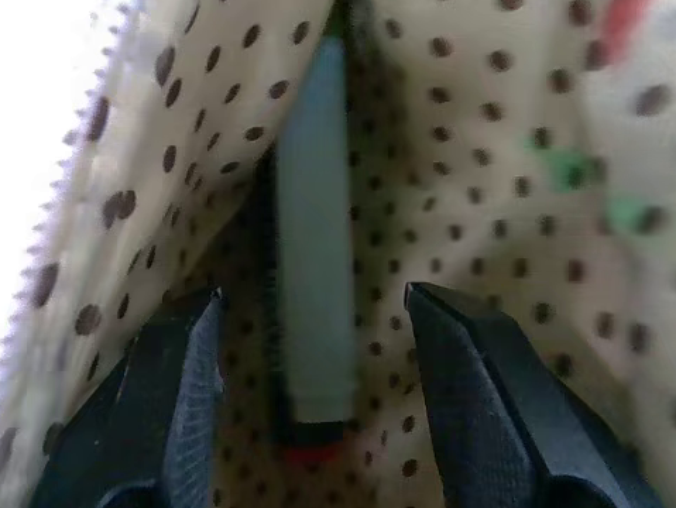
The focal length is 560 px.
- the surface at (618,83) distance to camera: 7.0 cm
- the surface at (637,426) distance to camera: 6.8 cm
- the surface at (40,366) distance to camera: 6.1 cm
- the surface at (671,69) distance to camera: 6.5 cm
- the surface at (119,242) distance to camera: 6.8 cm
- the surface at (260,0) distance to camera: 8.3 cm
